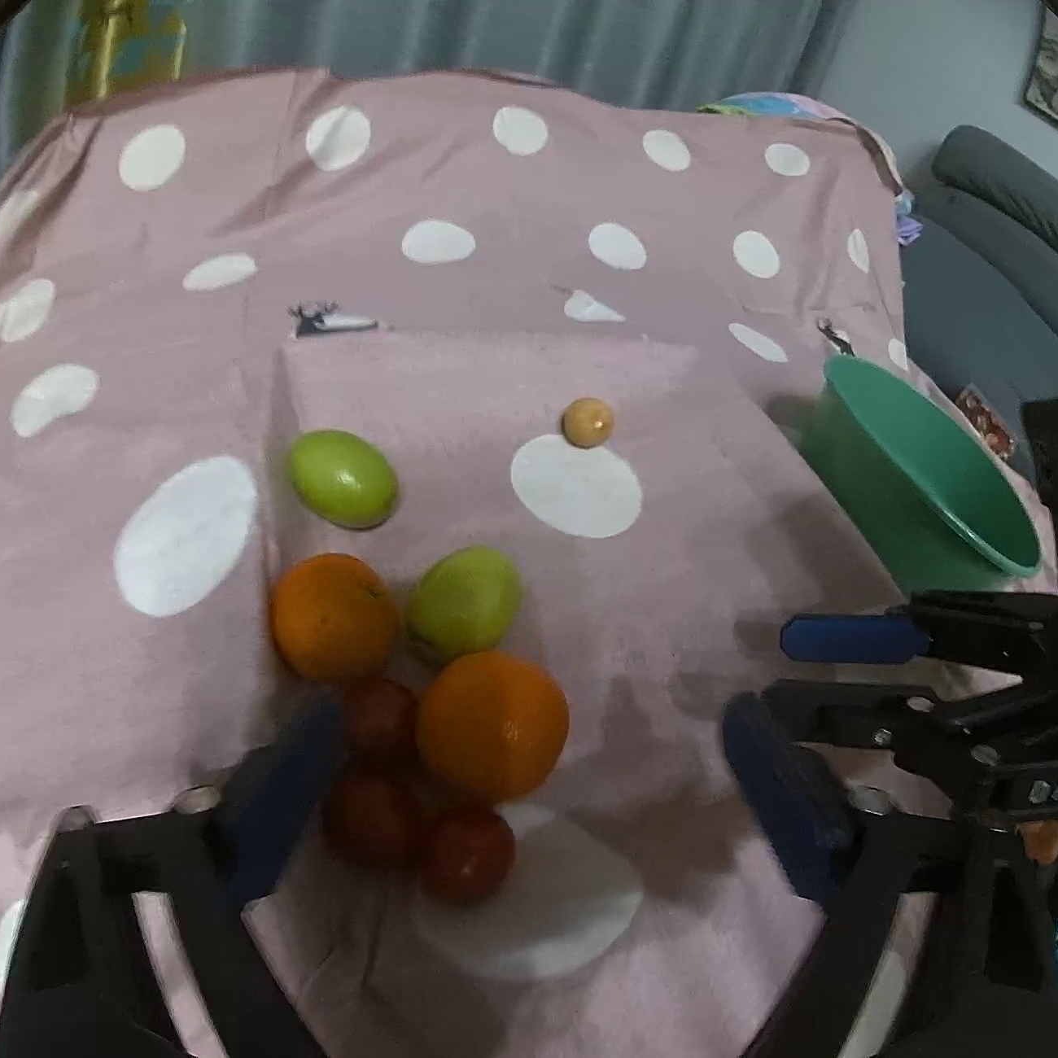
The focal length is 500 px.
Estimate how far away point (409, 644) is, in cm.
17.3
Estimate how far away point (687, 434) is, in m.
0.28
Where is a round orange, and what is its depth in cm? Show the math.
Position in the image: (492, 727)
Edge pixels: (418, 697), (561, 754)
Span in pixels = √((561 - 418)² + (754 - 697)²) = 154 px
Physical span ≈ 4.3 cm
Distance = focal length × physical span / span in pixels = 500 × 4.3 / 154 = 14.0 cm
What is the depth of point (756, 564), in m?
0.23
